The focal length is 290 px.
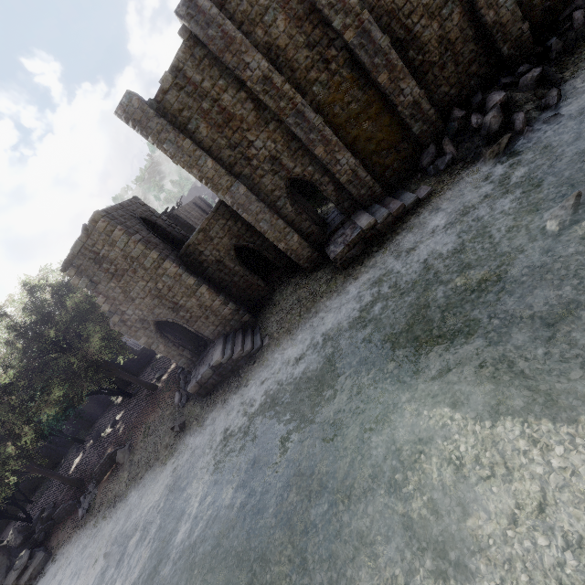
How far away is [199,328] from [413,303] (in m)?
13.3

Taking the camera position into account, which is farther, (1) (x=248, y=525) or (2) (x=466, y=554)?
(1) (x=248, y=525)

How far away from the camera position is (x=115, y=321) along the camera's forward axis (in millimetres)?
18156

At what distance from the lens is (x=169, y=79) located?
44.3ft

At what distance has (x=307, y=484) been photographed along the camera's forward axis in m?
10.4

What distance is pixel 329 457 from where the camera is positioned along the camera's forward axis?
34.2 feet

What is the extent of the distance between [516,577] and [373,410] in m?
5.04

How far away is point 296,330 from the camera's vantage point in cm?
1631

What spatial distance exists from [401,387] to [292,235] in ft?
33.7

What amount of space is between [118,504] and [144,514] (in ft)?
13.1

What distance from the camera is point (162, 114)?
1412cm

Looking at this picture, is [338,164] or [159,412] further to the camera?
[159,412]

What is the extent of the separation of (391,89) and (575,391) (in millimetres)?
14323

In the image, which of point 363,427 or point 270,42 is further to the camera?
point 270,42

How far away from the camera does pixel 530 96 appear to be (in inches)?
508

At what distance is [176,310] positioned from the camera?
1839 cm

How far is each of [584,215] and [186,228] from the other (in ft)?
95.3

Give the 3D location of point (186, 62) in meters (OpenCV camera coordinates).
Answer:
(-4.83, -10.43, 13.27)

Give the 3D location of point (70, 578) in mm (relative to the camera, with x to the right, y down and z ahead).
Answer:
(-13901, 17914, 18344)

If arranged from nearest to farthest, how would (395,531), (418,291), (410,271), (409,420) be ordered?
(395,531)
(409,420)
(418,291)
(410,271)

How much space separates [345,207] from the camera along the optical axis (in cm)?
1691

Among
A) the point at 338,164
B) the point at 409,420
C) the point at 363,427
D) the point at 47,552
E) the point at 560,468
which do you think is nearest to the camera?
the point at 560,468

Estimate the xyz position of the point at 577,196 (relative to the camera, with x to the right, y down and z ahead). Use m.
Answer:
(8.64, -2.93, 8.88)
